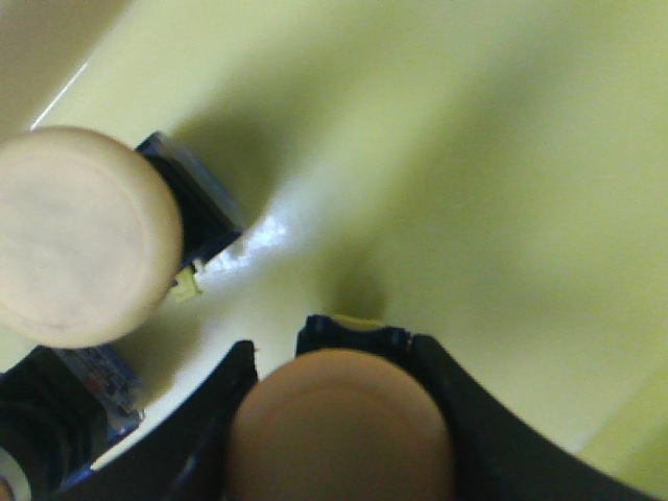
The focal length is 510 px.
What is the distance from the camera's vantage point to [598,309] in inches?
6.66

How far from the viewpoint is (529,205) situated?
0.542ft

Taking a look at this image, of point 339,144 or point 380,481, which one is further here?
point 339,144

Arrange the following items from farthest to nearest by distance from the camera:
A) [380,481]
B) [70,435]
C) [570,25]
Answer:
[570,25]
[70,435]
[380,481]

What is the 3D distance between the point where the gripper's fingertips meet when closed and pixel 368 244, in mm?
58

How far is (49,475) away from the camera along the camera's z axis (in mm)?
127

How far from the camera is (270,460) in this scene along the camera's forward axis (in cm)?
8.1

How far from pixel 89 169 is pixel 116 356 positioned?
0.10 metres

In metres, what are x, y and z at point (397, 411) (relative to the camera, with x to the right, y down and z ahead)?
(0.011, 0.028, 0.084)

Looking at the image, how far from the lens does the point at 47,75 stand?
5.95 inches

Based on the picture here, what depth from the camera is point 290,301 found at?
0.17 m

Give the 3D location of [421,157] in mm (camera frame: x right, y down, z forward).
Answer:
(29, -26, 163)

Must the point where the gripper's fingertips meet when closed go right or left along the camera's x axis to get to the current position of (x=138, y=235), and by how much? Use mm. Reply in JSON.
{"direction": "left", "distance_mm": 37}

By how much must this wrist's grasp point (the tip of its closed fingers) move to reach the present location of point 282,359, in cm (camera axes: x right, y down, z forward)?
(-1.9, 0.8, 5.3)

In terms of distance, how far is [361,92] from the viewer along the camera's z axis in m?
0.16

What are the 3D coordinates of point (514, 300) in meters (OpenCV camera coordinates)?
(0.060, 0.020, 0.169)

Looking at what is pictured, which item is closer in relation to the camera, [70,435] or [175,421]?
[175,421]

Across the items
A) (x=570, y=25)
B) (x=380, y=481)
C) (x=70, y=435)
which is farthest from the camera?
(x=570, y=25)

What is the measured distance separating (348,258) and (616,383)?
0.322 feet

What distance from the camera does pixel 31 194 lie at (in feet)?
0.29

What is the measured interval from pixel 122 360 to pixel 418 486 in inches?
4.62

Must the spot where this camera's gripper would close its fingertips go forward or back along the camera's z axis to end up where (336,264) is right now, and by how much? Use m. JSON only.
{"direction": "forward", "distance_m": 0.050}

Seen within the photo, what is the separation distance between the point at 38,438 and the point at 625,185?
182 mm

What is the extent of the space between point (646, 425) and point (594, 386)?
0.069ft

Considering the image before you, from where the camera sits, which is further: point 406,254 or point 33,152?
point 406,254

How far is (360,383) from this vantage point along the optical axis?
0.281 ft
